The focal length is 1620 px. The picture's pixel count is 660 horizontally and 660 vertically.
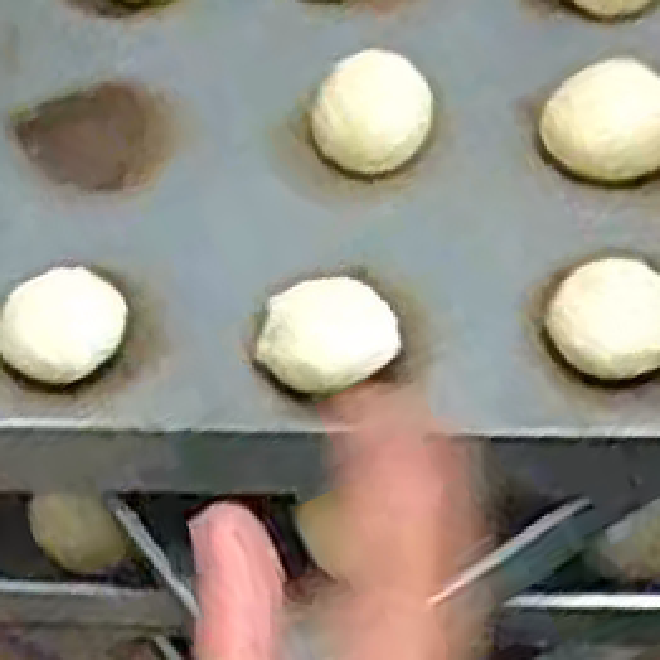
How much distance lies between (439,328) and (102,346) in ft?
0.479

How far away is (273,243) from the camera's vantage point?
29.40 inches

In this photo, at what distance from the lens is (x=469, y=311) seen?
71.5cm

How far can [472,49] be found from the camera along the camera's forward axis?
83.5 cm

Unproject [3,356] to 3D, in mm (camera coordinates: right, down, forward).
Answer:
(-140, 11, 696)

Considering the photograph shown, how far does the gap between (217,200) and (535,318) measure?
161 millimetres

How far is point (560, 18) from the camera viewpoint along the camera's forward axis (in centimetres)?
83.2

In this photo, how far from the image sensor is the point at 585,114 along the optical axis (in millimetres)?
761

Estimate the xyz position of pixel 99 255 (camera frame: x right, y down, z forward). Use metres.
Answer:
(-0.106, -0.034, 0.749)

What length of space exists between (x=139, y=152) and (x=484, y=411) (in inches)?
8.76

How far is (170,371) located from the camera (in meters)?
0.709

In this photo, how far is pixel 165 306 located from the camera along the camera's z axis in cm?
73.2

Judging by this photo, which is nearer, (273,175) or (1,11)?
(273,175)

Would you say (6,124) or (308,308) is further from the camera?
(6,124)

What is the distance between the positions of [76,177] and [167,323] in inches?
3.89

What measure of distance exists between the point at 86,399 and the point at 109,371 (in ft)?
0.055

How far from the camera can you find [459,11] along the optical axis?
0.845m

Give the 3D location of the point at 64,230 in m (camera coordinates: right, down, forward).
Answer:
(-0.123, -0.046, 0.757)

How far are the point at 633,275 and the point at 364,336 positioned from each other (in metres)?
0.119

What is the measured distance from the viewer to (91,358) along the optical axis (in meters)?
0.685
